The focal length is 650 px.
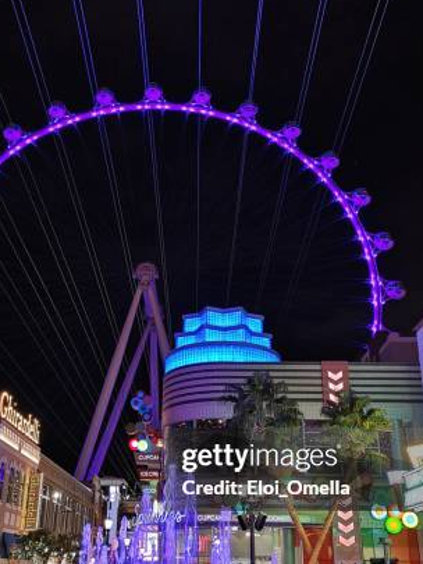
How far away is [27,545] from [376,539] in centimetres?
2615

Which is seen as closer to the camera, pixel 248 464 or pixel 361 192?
pixel 248 464

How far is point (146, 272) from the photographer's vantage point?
6846 centimetres

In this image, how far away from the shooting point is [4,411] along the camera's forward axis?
1976 inches

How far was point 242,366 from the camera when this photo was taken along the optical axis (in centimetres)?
6752

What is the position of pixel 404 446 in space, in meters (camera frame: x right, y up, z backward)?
(9.87, -8.42, -33.24)

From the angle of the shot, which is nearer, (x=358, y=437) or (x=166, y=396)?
(x=358, y=437)

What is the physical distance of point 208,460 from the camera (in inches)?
1352

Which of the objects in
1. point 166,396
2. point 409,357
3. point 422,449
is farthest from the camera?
point 166,396

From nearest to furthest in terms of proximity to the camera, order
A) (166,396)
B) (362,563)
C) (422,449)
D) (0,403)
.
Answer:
(422,449) → (362,563) → (0,403) → (166,396)

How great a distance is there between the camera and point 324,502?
124ft

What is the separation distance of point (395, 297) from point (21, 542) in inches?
1323

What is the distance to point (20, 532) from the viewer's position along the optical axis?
52.6 metres

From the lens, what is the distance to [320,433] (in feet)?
135

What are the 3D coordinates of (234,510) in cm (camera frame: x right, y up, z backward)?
(140, -1385, -3889)

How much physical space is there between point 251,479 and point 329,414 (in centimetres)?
1104

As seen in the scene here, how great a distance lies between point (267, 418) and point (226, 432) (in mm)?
2773

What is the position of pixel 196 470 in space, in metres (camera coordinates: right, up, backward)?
(-0.77, -9.97, -34.10)

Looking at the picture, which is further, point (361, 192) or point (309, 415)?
point (309, 415)

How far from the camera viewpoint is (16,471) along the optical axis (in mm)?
52660

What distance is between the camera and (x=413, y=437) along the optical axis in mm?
31501

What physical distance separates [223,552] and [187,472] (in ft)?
30.7

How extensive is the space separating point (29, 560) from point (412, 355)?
36.9 meters
